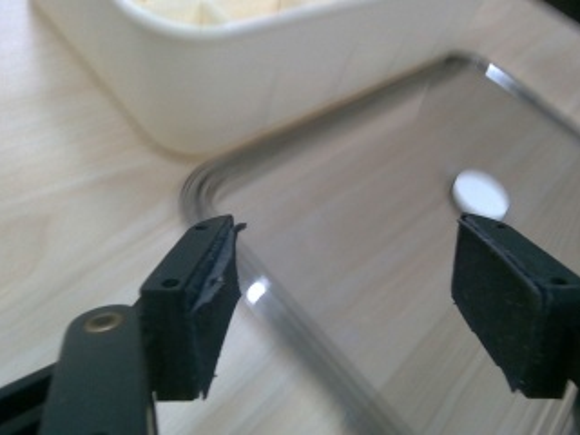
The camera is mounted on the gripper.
**Question:** Tell me how far it is between the disc at pixel (x=479, y=193) and the spot at (x=544, y=357).
**Answer:** 189 mm

**Question:** distance camera the spot at (x=564, y=164)
**Answer:** 280 mm

**Question:** Let me know the depth of the spot at (x=564, y=372).
**Answer:** 68 mm

**Question:** hey which is further back, the spot at (x=178, y=406) or the disc at pixel (x=479, y=193)
**Answer:** the disc at pixel (x=479, y=193)

**Question:** Camera distance of the spot at (x=247, y=49)?
**Answer:** 164 mm

